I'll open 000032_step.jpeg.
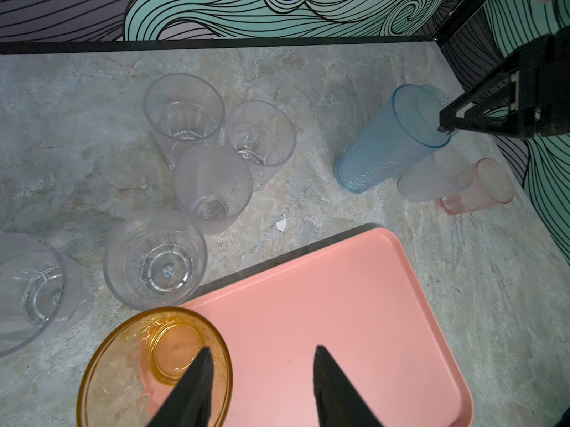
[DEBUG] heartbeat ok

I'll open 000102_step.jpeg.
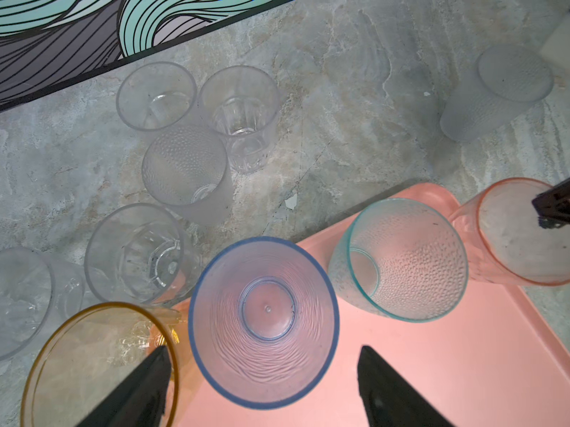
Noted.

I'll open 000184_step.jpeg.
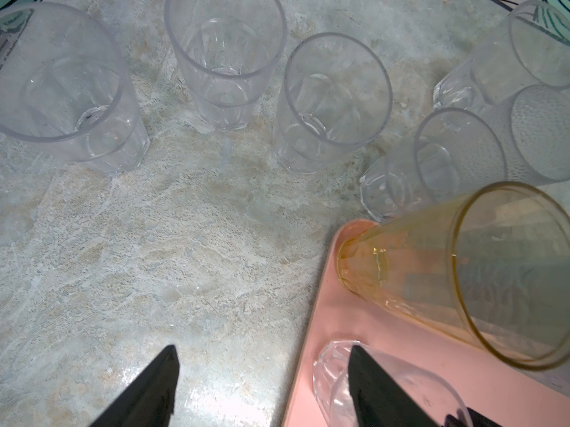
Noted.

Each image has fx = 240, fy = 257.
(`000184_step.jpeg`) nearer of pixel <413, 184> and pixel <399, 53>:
Pixel <413, 184>.
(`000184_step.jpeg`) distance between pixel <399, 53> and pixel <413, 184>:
21.4 centimetres.
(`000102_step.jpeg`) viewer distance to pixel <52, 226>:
28.1 centimetres.
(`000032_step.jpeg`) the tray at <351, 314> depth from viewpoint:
33.9 centimetres.
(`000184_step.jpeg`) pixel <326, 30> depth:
29.9 centimetres.
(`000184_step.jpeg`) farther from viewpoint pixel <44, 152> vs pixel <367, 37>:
Pixel <367, 37>.
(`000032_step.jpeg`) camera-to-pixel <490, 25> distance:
60.8 centimetres.
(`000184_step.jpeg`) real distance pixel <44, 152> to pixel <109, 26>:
13.7 centimetres.
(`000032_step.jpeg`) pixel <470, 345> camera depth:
38.9 centimetres.
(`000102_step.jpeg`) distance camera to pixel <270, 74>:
36.6 centimetres.
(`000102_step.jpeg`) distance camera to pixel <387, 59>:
38.1 centimetres.
